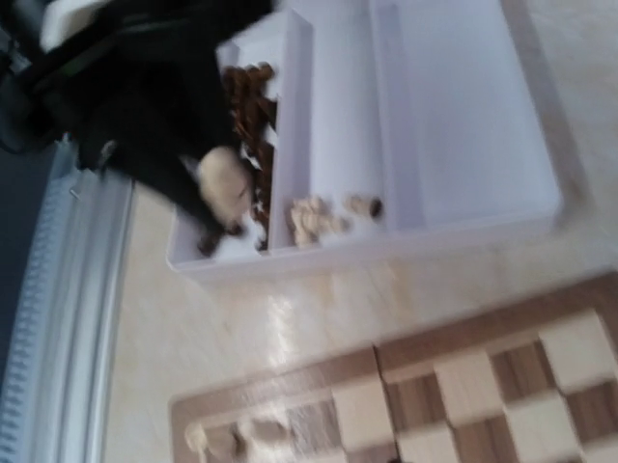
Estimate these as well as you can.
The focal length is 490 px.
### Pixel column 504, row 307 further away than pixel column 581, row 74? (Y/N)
N.

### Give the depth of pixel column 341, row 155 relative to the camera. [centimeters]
37.7 cm.

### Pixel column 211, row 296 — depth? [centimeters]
36.8 cm.

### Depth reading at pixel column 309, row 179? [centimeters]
37.8 cm.

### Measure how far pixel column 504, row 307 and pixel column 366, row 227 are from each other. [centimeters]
11.3 cm.

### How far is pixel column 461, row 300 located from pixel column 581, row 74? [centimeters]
19.7 cm.

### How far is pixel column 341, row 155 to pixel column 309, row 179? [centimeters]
3.1 cm.

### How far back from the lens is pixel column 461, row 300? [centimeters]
29.3 cm.

